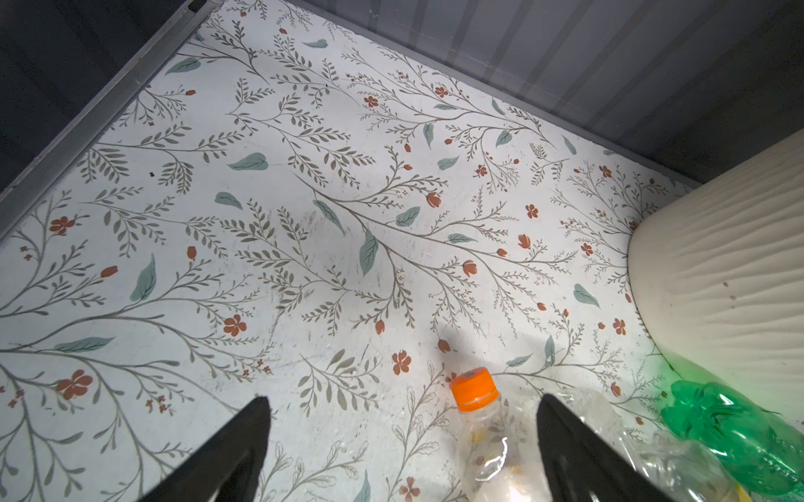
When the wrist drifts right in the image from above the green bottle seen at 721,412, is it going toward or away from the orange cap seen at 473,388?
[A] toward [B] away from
[B] away from
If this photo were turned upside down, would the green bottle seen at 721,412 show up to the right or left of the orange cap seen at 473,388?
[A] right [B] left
[B] left
